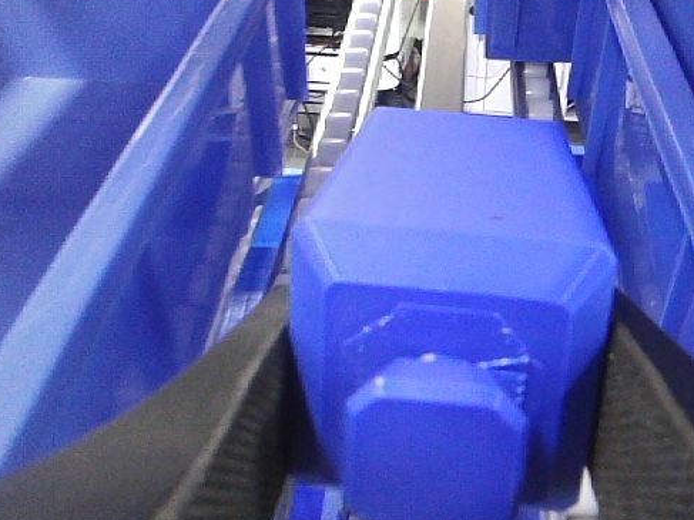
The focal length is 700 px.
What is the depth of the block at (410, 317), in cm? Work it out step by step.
Real size ≈ 4.5 cm
Endpoints: (289, 314), (611, 323)
Size in pixels = √((611 − 289)² + (323 − 314)²) = 322 px
Depth = focal length × real size / size in pixels = 700 × 4.5 / 322 = 9.8 cm
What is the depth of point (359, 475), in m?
0.086
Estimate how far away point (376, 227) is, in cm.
9.7
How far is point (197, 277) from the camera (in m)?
0.364
